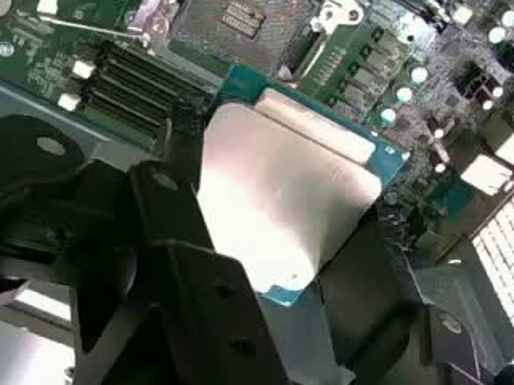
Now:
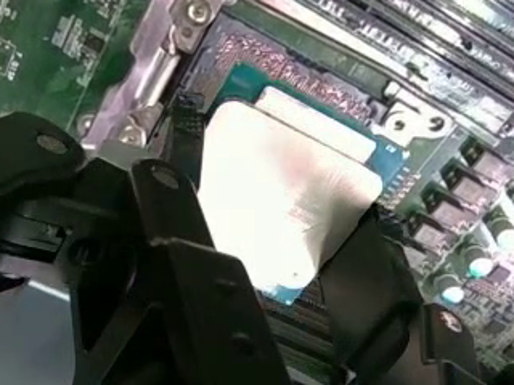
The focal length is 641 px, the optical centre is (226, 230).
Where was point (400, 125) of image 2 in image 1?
[329, 15]
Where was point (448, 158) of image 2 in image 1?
[363, 39]
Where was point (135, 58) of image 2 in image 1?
out of view
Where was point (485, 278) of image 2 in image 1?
[394, 128]
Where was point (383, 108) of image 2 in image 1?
[318, 4]
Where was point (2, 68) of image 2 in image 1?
out of view
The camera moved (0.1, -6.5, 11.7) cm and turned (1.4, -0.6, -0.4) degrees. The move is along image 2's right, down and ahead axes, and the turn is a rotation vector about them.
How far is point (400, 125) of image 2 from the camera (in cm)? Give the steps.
Match in image 1: (329, 15)
Lens distortion: small
Without the rotation = (329, 15) rotated by (-1.4, 0.6, 0.4) degrees = (336, 33)
Disparity in y = 33 - 125 = -92 px
Pixels from centre = 33 - 230 = -197 px
Depth = (focal length * move down - pixels from centre * move ahead) / disparity = (641 * (-6.5) - (-197) * 11.7) / (-92) = (-4166.5 - (-2304.9)) / (-92) = -1861.6 / (-92) = 20.2 cm
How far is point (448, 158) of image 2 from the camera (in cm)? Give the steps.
Match in image 1: (363, 39)
Lens distortion: small
Without the rotation = (363, 39) rotated by (-1.4, 0.6, 0.4) degrees = (370, 56)
Disparity in y = 56 - 158 = -102 px
Pixels from centre = 56 - 230 = -174 px
Depth = (focal length * move down - pixels from centre * move ahead) / disparity = (641 * (-6.5) - (-174) * 11.7) / (-102) = (-4166.5 - (-2035.8)) / (-102) = -2130.7 / (-102) = 20.9 cm
